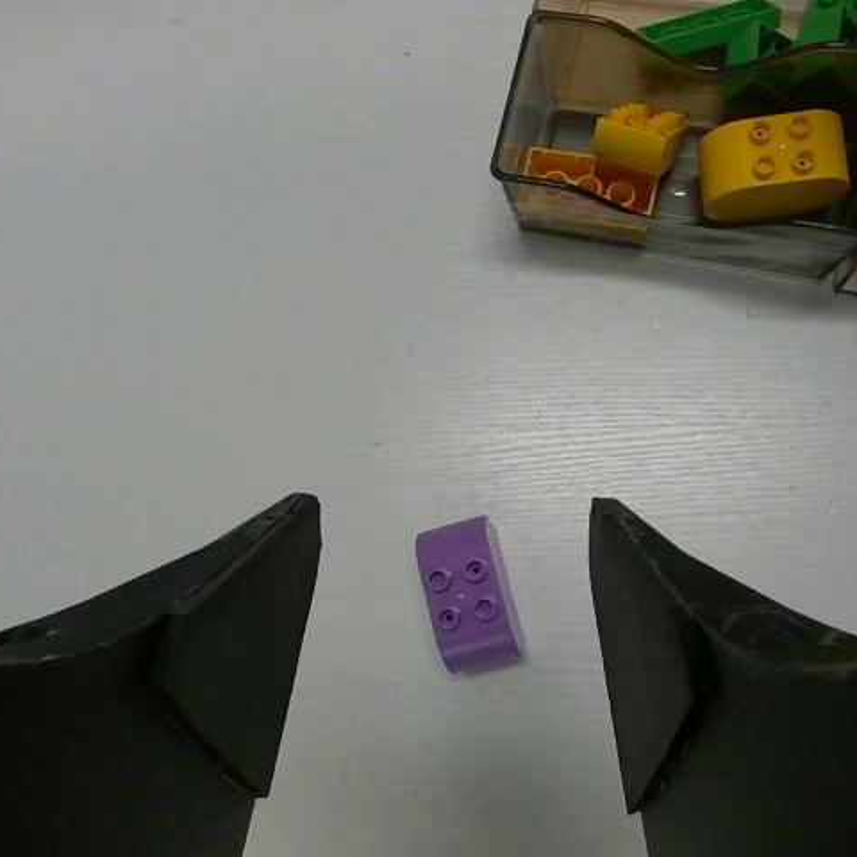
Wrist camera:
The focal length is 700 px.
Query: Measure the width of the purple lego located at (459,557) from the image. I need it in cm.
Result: 3.5 centimetres
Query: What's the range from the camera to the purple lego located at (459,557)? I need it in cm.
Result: 29.2 centimetres
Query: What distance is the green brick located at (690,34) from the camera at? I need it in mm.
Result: 339 millimetres
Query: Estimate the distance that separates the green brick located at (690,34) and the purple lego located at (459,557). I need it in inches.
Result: 10.8 inches
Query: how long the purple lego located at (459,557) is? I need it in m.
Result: 0.060 metres
